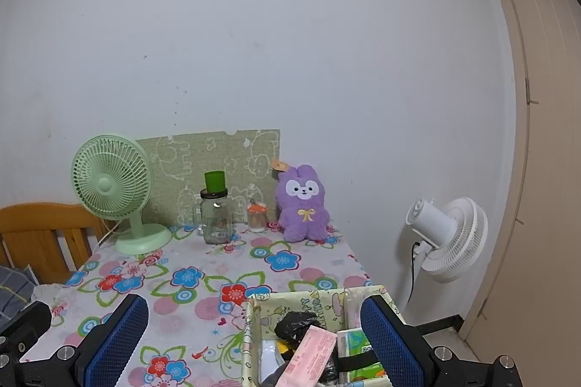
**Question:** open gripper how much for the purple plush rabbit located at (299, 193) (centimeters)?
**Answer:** 11.8

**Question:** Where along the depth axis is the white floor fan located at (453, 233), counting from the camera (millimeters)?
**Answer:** 625

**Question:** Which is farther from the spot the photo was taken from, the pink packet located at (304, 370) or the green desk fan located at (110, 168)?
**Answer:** green desk fan

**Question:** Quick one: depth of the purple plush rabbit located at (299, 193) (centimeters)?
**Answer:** 68.4

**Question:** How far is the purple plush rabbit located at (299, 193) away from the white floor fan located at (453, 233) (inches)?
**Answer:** 19.6

